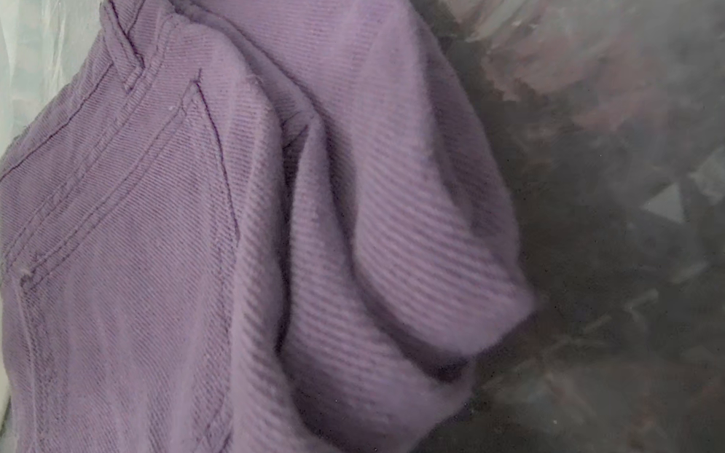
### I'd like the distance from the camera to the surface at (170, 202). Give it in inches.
6.8

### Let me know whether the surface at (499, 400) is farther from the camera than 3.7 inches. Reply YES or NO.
YES.

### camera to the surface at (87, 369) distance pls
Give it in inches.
8.0

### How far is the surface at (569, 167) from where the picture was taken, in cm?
11.6

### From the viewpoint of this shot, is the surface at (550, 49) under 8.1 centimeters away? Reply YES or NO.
NO.

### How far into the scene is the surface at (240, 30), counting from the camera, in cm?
16.9

